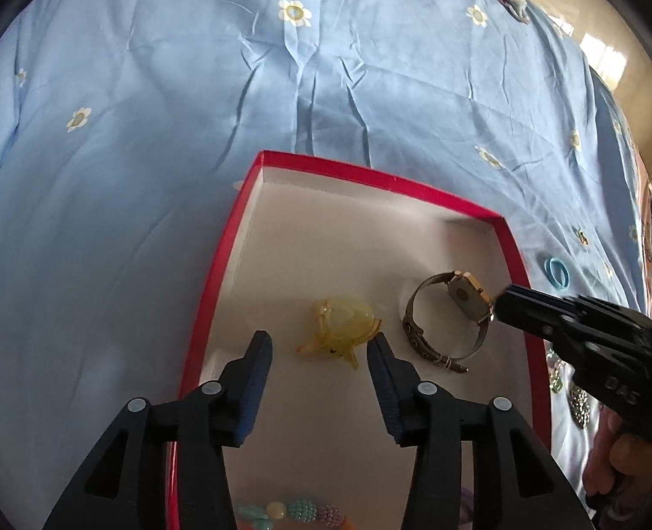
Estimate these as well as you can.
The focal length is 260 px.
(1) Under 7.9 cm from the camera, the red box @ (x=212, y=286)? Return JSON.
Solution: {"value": false}
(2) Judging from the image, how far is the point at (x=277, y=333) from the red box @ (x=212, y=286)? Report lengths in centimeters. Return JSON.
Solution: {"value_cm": 4.1}
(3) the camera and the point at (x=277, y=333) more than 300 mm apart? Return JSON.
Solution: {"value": false}
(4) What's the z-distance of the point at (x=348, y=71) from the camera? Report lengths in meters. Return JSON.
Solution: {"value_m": 0.276}
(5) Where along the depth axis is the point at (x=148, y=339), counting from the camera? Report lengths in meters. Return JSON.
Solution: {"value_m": 0.107}
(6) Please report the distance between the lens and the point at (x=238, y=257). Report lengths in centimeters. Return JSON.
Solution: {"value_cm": 14.8}
